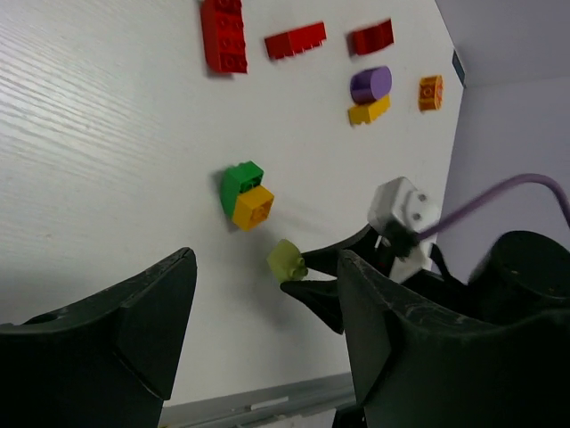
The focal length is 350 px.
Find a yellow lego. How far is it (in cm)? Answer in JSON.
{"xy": [254, 204], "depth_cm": 31.4}
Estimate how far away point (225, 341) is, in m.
0.360
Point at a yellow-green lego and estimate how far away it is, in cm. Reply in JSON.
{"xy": [286, 260], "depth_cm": 36.7}
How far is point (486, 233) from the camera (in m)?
0.801
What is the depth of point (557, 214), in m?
0.728
